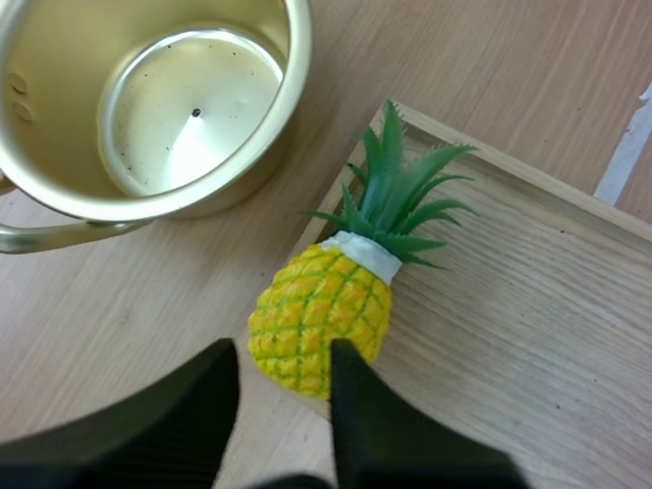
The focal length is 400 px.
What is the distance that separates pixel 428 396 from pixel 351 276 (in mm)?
85

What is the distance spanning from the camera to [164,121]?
0.823ft

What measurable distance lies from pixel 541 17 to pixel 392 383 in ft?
0.766

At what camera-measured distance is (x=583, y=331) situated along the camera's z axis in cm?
19.7

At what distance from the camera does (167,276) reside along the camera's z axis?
0.775ft

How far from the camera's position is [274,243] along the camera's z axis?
0.762 feet

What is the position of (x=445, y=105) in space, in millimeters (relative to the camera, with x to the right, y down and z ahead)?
(70, -86, 235)

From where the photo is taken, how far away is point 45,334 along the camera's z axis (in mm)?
237

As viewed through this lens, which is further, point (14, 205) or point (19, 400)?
point (14, 205)

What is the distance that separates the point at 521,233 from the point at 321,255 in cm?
11.4

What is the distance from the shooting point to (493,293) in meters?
0.205

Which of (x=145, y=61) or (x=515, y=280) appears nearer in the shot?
(x=515, y=280)

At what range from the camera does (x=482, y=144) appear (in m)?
0.203

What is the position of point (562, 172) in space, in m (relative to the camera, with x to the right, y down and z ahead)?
(0.132, -0.043, 0.220)

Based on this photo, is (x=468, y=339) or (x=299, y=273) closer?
(x=299, y=273)

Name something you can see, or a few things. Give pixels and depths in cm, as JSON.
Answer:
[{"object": "pineapple", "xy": [321, 311], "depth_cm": 15.6}, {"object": "tray", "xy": [529, 307], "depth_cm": 20.2}, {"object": "pot", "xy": [297, 72], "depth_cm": 16.9}]

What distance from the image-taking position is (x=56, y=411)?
0.749 ft

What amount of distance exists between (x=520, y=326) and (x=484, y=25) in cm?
18.2
